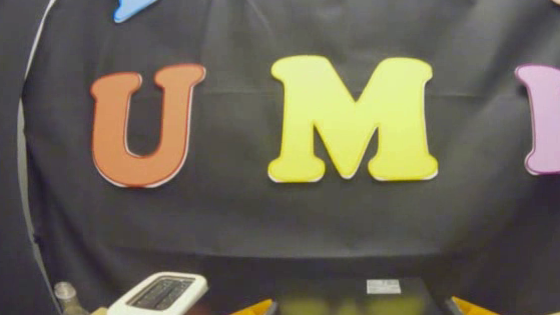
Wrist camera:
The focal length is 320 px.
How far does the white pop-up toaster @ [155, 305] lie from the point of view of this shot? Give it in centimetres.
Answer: About 42.9 centimetres
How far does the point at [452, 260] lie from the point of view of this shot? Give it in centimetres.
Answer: About 57.5 centimetres
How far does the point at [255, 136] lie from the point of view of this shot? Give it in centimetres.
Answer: About 67.2 centimetres
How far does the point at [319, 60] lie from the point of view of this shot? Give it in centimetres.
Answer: About 66.6 centimetres
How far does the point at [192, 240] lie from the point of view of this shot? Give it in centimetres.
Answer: About 66.5 centimetres
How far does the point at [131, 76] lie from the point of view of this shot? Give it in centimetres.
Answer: About 71.6 centimetres
